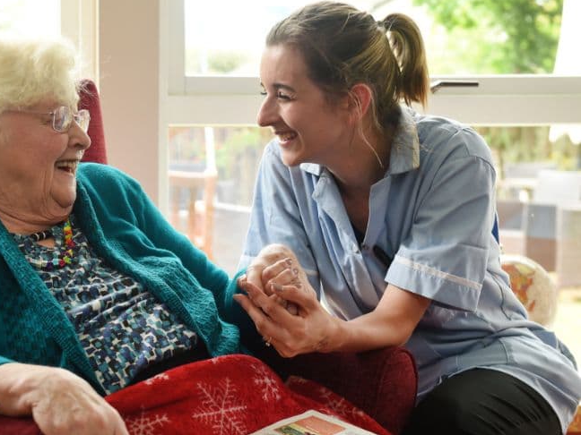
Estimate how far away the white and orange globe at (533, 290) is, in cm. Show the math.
Endpoints: (504, 254), (549, 326)
Actual size ≈ 22.2 cm
Apparent size = sqrt((549 - 504)^2 + (326 - 254)^2) = 85 px
Focal length ≈ 920 px
Distance = focal length * actual size / apparent size = 920 * 22.2 / 85 = 240.3 cm
